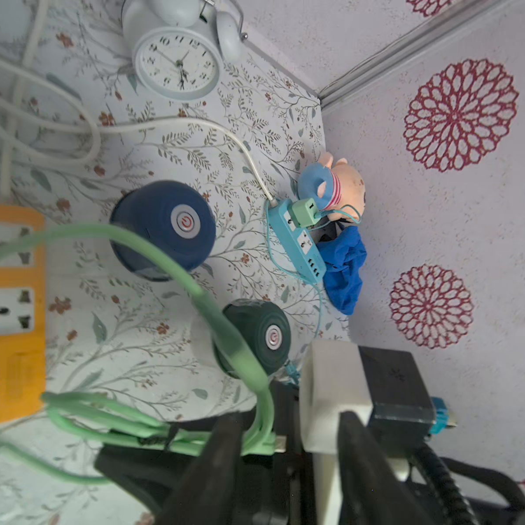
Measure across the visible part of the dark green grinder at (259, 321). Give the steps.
Real span ~ 8.2 cm
Edge pixels: (243, 299), (287, 359)
Apparent span = sqrt((287 - 243)**2 + (359 - 299)**2) = 74 px
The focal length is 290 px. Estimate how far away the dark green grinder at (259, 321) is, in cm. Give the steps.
Depth = focal length * real span / apparent span = 290 * 8.2 / 74 = 32.1 cm
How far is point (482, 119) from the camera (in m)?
0.585
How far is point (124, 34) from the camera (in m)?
0.321
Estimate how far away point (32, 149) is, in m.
0.278
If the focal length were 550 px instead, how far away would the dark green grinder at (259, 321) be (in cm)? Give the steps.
Depth = focal length * real span / apparent span = 550 * 8.2 / 74 = 60.9 cm
